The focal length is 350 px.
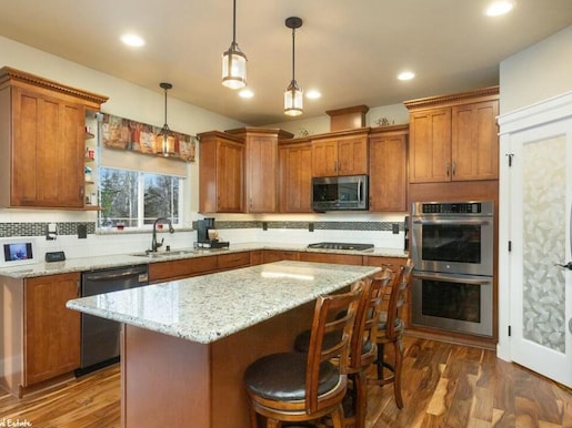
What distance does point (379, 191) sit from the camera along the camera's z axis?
434 cm

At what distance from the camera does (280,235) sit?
18.0 feet

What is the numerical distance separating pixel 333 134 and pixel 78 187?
9.88ft

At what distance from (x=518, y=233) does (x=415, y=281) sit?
112 cm

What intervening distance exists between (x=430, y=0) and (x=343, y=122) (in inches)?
93.7

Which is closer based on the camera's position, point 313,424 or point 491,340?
point 313,424

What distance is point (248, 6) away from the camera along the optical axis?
8.17 feet

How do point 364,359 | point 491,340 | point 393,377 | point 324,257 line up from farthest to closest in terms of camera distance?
point 324,257 → point 491,340 → point 393,377 → point 364,359

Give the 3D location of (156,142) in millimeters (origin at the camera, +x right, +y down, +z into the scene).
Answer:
(-1498, -827, 4083)

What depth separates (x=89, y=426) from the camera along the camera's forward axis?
2187 mm

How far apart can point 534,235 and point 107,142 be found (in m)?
4.13

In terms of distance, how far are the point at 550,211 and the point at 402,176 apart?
1.62 meters

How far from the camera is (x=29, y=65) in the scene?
3107 mm

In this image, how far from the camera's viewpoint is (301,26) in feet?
8.95

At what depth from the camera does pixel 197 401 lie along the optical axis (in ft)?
4.80

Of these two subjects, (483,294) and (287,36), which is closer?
(287,36)

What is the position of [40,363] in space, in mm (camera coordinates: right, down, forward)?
(-1811, 1104, 2605)

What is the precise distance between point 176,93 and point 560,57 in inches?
150

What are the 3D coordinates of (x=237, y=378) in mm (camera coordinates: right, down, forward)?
(-224, 759, 1608)

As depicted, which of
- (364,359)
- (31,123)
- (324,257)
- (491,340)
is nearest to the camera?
(364,359)

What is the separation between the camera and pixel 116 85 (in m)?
3.78

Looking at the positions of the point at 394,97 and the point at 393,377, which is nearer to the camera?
the point at 393,377

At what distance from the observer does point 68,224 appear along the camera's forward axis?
10.9 feet
